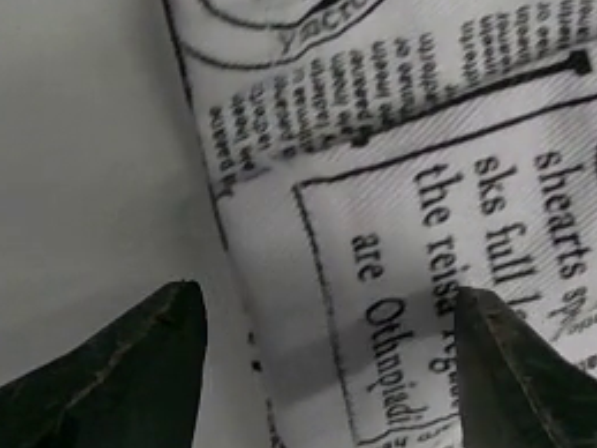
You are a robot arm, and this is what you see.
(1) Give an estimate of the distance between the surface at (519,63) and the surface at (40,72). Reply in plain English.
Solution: I get 7.4 cm.
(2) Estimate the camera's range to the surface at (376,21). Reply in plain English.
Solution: 13.3 cm, roughly.
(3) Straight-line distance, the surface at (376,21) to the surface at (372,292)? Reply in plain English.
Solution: My estimate is 4.4 cm.
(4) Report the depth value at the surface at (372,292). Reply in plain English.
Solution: It's 14.9 cm away.
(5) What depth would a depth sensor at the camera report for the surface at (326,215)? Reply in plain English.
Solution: I'd estimate 14.1 cm.
